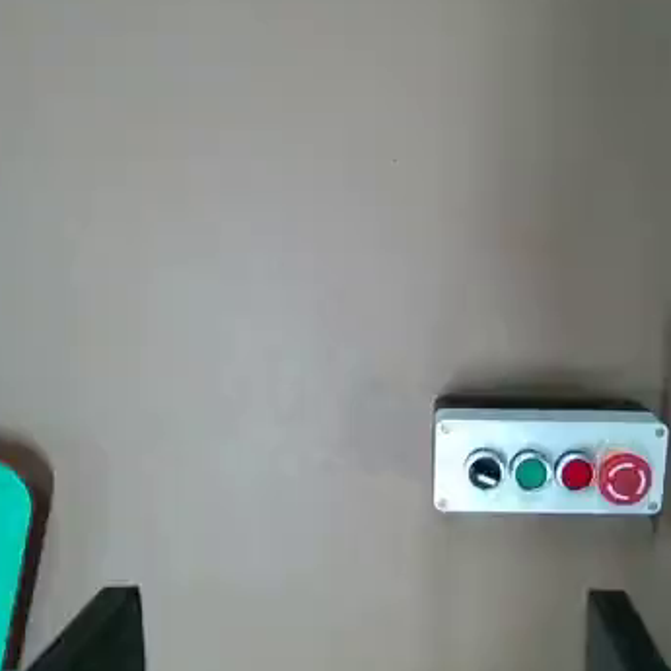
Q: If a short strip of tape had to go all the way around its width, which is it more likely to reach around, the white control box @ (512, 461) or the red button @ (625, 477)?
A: the red button
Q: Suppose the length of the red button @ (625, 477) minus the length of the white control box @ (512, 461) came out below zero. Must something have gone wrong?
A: no
